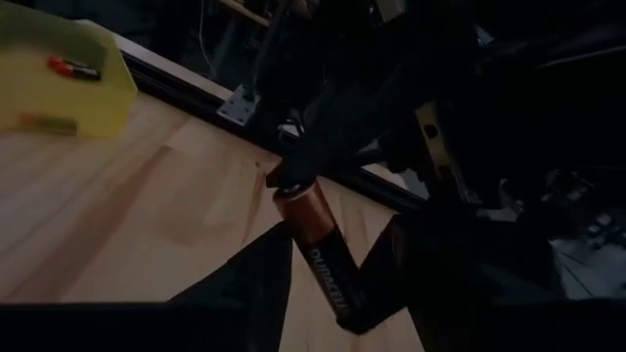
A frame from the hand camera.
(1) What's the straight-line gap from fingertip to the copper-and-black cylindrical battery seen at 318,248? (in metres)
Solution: About 0.019m from the copper-and-black cylindrical battery seen at 318,248.
